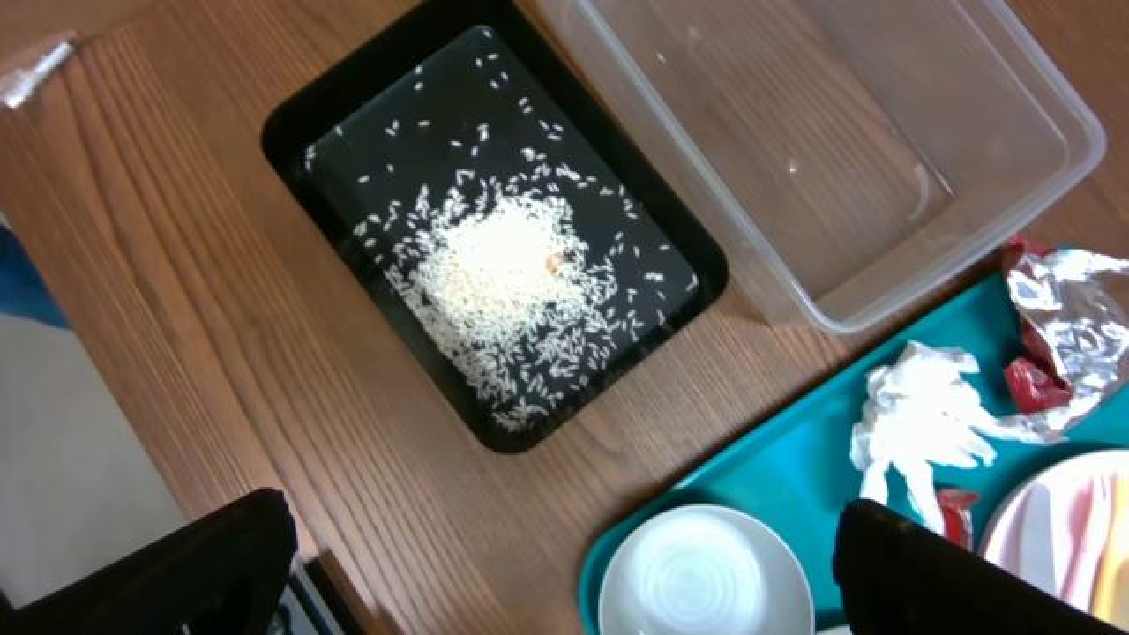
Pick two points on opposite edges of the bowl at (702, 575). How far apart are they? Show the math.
Physical size ≈ 11.6 cm
Edges: (609, 569), (801, 569)
Size in pixels = 801 − 609 = 192 px
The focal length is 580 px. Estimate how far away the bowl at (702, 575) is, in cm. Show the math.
Distance = focal length × physical size ÷ size in pixels = 580 × 11.6 ÷ 192 = 35.0 cm
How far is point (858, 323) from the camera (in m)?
0.287
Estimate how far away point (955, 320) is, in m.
0.373
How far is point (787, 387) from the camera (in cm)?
38.2
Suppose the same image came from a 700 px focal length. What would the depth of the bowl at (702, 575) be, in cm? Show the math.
Distance = focal length × physical size ÷ size in pixels = 700 × 11.6 ÷ 192 = 42.3 cm
